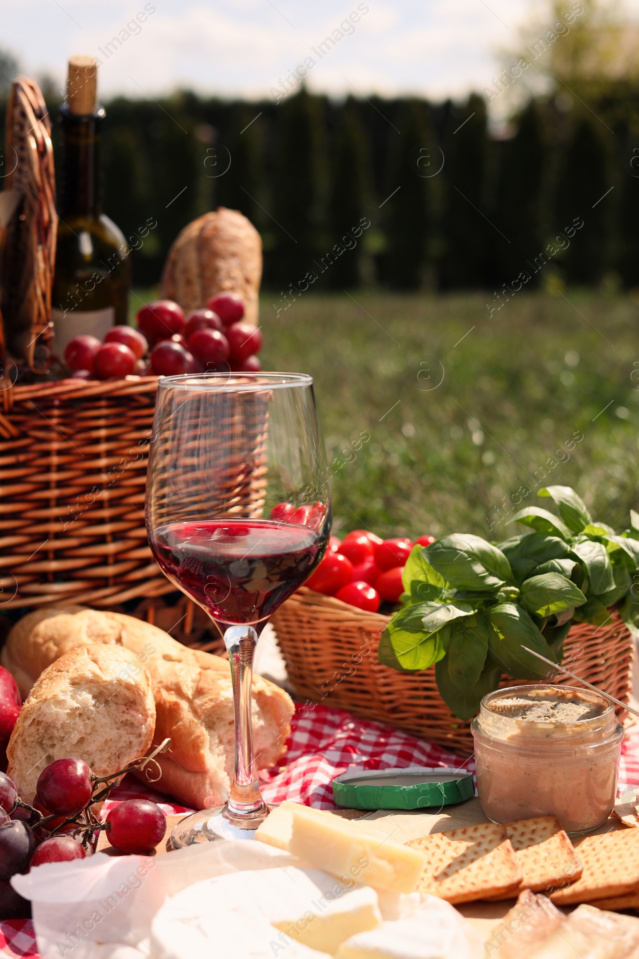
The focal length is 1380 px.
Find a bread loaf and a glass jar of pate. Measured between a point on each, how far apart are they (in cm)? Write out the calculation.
Bread loaf: pixel (83, 715), depth ≈ 81.2 cm
Glass jar of pate: pixel (546, 756), depth ≈ 77.8 cm
Gap across the image ≈ 26.7 cm
Depth gap = 81.2 − 77.8 = 3.4 cm
Straight-line distance = √(gap across the image² + depth gap²) = √(26.7² + 3.4²) = 26.9 cm
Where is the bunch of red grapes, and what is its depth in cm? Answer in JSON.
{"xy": [171, 343], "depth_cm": 102.2}
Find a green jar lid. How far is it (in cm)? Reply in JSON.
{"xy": [401, 788], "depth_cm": 81.5}
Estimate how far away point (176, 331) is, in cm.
108.8
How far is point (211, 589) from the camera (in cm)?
73.5
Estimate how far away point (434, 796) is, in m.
0.819
